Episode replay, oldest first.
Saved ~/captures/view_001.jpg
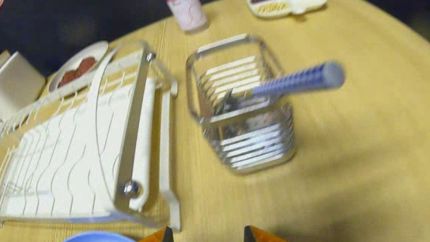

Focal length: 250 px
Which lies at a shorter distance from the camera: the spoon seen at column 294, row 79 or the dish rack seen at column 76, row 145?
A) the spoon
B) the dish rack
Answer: A) the spoon
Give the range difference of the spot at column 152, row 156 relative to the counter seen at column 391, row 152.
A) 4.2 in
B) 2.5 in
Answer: A) 4.2 in
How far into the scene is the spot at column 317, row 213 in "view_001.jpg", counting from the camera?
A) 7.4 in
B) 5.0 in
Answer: A) 7.4 in
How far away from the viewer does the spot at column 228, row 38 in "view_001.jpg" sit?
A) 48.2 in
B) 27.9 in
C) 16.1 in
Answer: C) 16.1 in
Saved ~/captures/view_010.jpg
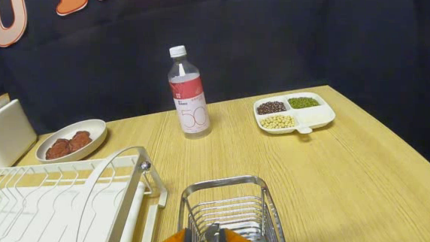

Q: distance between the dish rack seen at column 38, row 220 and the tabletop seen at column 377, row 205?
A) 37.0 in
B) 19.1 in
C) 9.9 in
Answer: B) 19.1 in
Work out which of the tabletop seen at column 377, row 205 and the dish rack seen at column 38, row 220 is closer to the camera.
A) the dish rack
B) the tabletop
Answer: B) the tabletop
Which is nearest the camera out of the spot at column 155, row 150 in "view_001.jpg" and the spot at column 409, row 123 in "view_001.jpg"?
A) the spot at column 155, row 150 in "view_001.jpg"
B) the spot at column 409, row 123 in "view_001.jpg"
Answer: B) the spot at column 409, row 123 in "view_001.jpg"
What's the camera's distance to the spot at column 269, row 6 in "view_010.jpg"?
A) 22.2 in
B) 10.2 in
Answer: A) 22.2 in
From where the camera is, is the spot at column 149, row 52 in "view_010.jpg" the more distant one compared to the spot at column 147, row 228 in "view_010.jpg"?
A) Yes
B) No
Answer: A) Yes
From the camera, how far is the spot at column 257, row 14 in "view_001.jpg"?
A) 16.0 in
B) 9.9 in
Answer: A) 16.0 in
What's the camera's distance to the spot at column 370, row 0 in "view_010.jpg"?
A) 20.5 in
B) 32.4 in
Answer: A) 20.5 in
